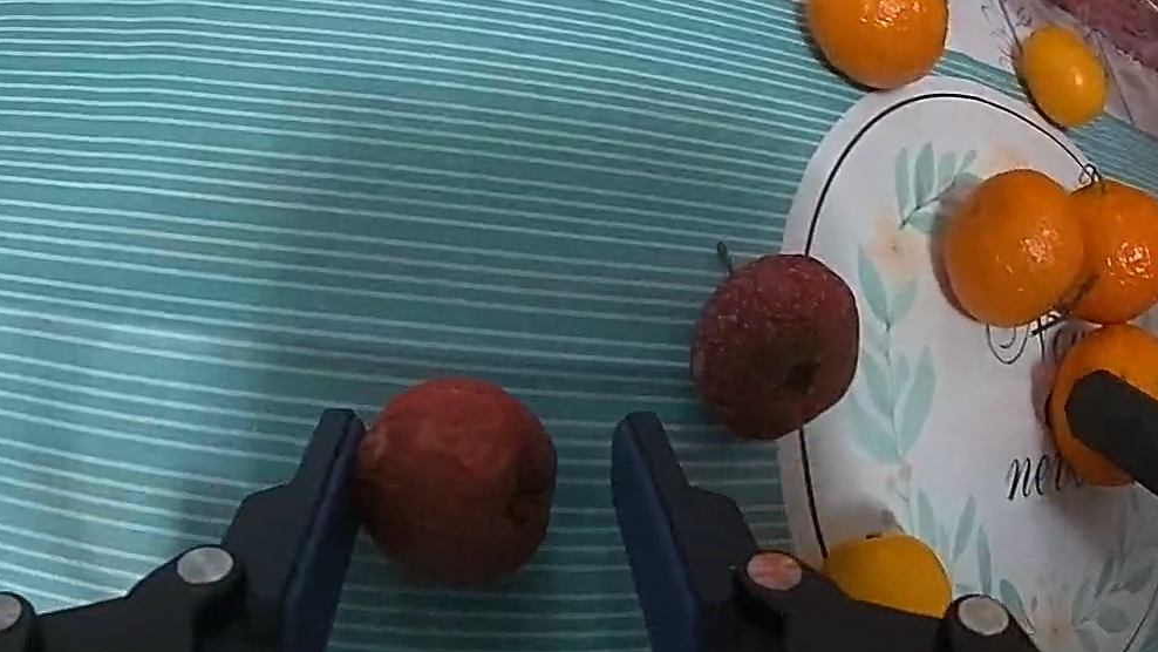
Taking depth into account, what's the distance between the dark red hawthorn-like fruit at (457,480) and the teal tablecloth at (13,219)? (in centimeters)
approx. 10.9 centimeters
Could you tell me the width of the dark red hawthorn-like fruit? (in centimeters)
approx. 3.1 centimeters
For the teal tablecloth and the dark red hawthorn-like fruit, which is farther from the camera?
the teal tablecloth
